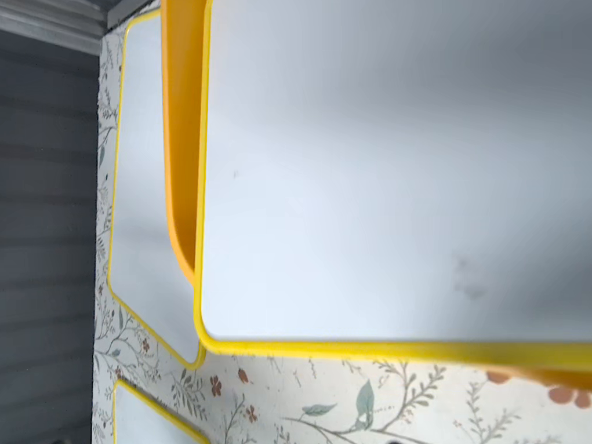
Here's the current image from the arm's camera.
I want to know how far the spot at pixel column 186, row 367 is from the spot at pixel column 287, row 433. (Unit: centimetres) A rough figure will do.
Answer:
12 centimetres
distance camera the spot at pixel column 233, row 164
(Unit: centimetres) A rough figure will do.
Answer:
19 centimetres
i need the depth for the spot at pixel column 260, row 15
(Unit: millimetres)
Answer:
185 millimetres
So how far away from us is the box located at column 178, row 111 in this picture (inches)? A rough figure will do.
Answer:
9 inches
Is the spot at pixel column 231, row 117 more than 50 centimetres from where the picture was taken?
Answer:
nope
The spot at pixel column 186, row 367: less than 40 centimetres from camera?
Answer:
yep
